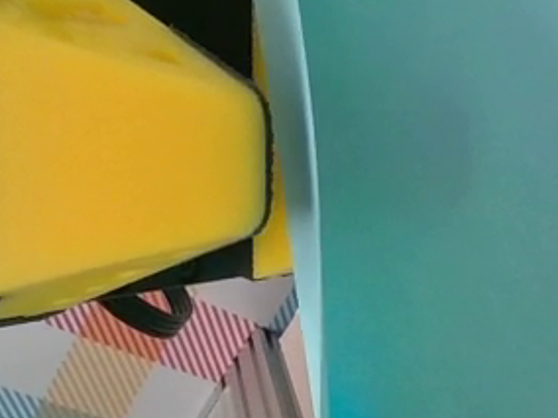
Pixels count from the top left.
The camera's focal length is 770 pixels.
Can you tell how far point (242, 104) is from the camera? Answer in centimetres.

8.1 centimetres

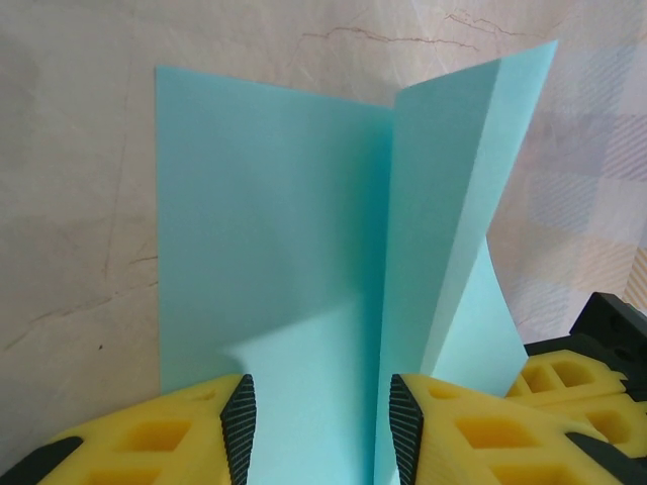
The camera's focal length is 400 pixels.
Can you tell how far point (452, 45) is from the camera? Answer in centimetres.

11.6 centimetres

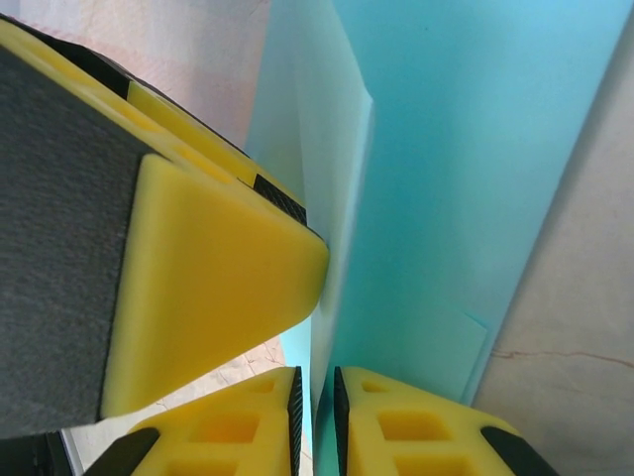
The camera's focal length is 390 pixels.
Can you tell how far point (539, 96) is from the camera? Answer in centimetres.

6.6 centimetres

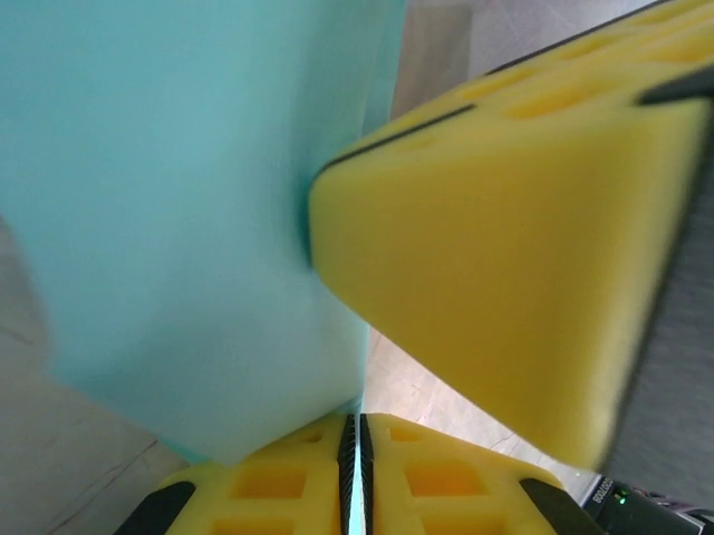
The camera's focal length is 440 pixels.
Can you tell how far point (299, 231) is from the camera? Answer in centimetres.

6.7 centimetres

